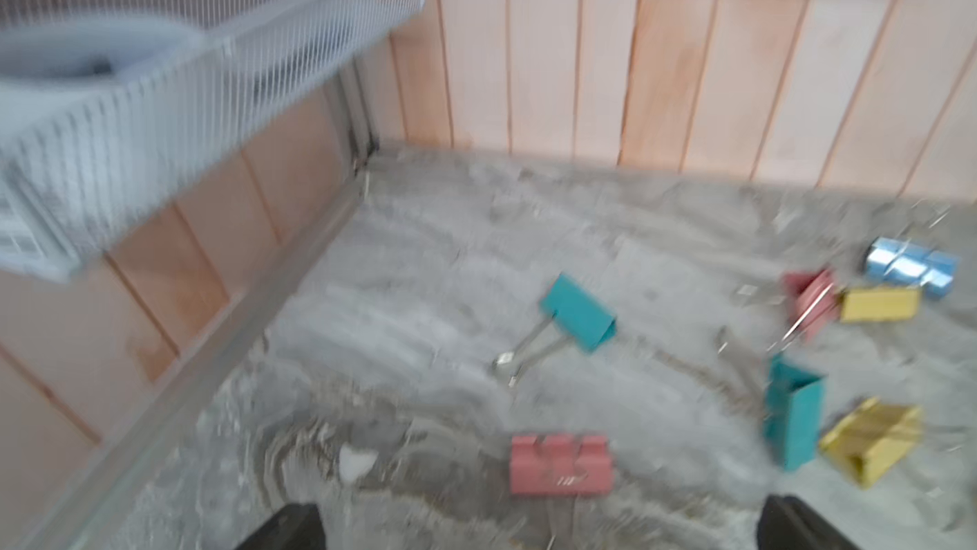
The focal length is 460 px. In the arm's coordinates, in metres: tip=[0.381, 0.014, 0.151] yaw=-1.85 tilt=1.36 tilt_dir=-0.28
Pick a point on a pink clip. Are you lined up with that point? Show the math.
Pink clip: pixel (559, 465)
Going straight down, the gripper lands: below the image
Offset right in the image ≈ 0.010 m
Offset up in the image ≈ 0.076 m
Image right, in the arm's axes = (cos(yaw), sin(yaw)) = (cos(-1.85), sin(-1.85)) = (-0.276, -0.961)
Image up, in the arm's axes = (-sin(yaw), cos(yaw)) = (0.961, -0.276)
Move = offset right × image right + offset up × image up = 0.010 × (-0.276, -0.961) + 0.076 × (0.961, -0.276) = (0.070, -0.031) m
Goal = tip + move = (0.381, 0.014) + (0.070, -0.031) = (0.451, -0.017) m
Length of the move = √(0.070² + (-0.031)²) = 0.077 m
Lined up (within 0.02 m)? 0.077 ≥ 0.02, so no
